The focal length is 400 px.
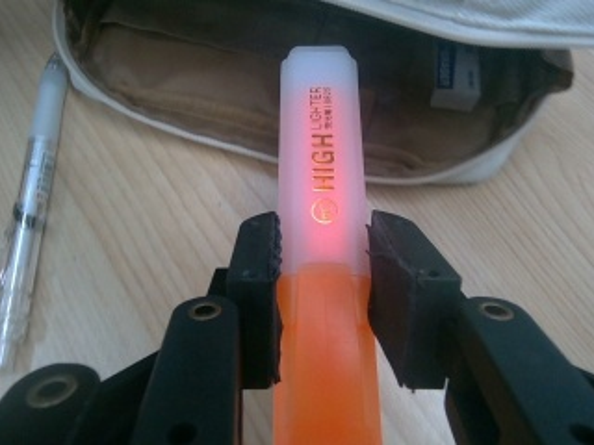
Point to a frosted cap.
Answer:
(318, 130)

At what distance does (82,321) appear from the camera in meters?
0.15

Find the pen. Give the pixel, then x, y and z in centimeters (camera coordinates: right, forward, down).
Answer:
(26, 223), at (-10.8, 15.8, 0.0)

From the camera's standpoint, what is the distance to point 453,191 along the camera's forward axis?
0.549ft

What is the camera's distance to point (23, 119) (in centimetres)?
18.9

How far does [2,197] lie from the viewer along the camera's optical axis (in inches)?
6.79

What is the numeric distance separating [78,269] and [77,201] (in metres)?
0.03

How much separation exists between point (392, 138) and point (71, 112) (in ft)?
0.49

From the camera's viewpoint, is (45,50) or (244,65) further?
(45,50)

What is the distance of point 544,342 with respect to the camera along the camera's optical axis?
6.1 centimetres

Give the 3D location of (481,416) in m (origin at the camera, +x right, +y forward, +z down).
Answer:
(0.028, 0.062, 0.030)

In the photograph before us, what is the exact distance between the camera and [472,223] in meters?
0.16

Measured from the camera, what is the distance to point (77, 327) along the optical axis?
14.9 centimetres

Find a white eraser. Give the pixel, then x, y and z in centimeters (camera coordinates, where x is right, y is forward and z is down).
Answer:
(457,75), at (6.6, 16.6, -6.0)

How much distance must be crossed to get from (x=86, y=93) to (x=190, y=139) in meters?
0.05

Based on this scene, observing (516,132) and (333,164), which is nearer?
(333,164)

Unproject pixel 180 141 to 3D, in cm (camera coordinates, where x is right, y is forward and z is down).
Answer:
(-5.2, 18.0, -3.6)

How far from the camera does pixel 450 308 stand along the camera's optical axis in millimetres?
69

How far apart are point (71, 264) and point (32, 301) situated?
0.02 metres

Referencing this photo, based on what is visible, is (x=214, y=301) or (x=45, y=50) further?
(x=45, y=50)
